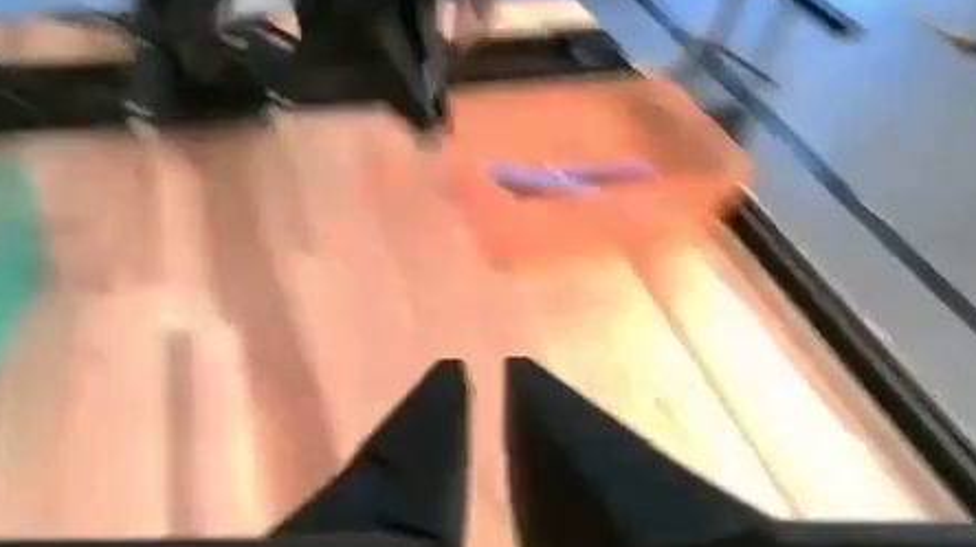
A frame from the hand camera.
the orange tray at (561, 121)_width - 20.1 centimeters
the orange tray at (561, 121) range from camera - 55.5 centimeters
